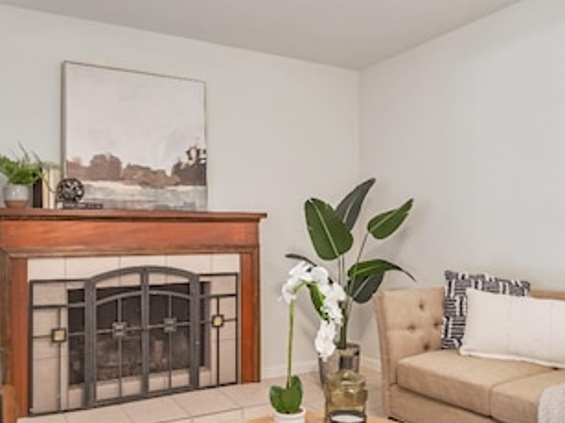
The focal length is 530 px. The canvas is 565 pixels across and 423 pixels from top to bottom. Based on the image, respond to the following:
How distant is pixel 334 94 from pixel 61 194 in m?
2.41

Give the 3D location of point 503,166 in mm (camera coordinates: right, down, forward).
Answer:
(1422, -285, 3453)

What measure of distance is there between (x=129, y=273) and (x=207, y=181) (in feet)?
3.04

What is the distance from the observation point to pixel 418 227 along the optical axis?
405 centimetres

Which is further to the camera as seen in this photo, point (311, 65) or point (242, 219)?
point (311, 65)

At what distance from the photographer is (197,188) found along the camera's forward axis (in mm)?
3931

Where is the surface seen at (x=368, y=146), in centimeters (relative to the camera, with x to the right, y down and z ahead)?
(74, -55, 461)

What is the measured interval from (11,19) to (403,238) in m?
3.12

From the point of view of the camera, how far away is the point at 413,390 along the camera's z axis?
2821 mm

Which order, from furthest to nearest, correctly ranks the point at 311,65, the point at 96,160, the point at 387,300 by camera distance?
the point at 311,65
the point at 96,160
the point at 387,300

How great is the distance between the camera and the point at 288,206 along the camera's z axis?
435cm

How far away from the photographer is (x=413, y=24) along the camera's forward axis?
147 inches

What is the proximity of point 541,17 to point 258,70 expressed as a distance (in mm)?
2031

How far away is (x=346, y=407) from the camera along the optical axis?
184 cm

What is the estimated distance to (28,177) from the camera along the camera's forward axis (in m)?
3.14

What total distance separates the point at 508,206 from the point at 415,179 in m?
0.85

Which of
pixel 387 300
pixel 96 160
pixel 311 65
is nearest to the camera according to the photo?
pixel 387 300

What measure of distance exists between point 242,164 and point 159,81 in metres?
0.86

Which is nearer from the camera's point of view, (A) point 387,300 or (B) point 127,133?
(A) point 387,300

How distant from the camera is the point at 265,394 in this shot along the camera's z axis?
3531 millimetres

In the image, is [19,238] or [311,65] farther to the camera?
[311,65]

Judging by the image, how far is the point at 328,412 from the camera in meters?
1.85

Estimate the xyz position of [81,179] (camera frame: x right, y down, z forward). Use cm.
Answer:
(-133, -21, 354)
